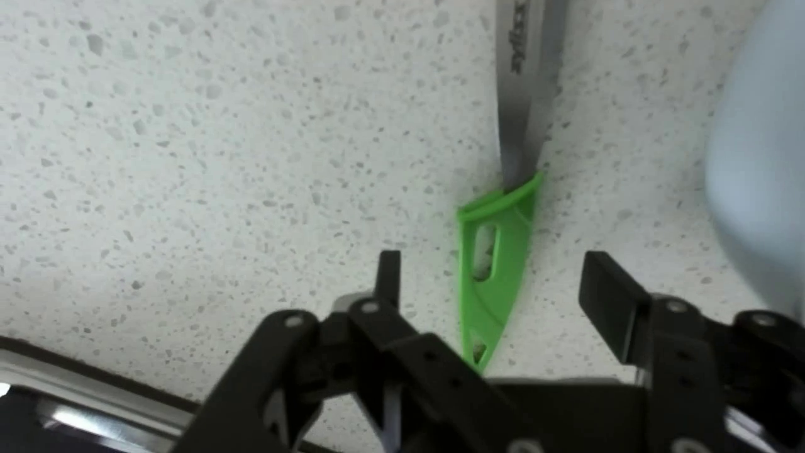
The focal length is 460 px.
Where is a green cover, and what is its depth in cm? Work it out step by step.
Location: (503, 252)
Opposite edges: (459, 266), (522, 276)
Apparent span = √((522 − 459)² + (276 − 266)²) = 64 px
Actual span ≈ 2.6 cm
Distance from the camera = focal length × actual span / apparent span = 460 × 2.6 / 64 = 18.7 cm
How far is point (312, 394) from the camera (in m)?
0.115
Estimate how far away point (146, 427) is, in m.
0.201
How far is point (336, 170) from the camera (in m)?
0.159
